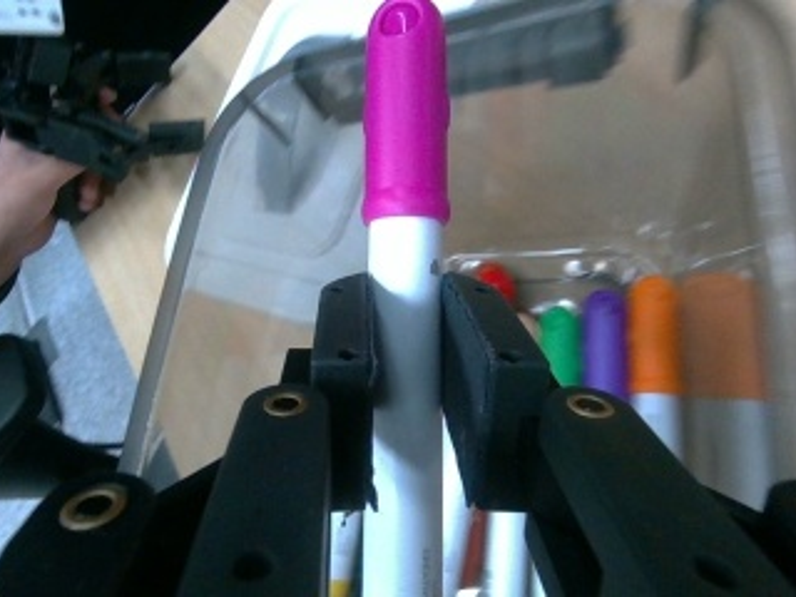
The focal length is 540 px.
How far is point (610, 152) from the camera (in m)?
0.191
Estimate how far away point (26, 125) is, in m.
0.354
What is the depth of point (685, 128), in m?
0.160
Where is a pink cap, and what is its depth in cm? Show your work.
Position in the image: (404, 113)
Edges: (364, 111), (448, 111)
Size in the image = 448 - 364 = 84 px
True size ≈ 1.7 cm
Depth = focal length * true size / size in the image = 540 * 1.7 / 84 = 10.9 cm
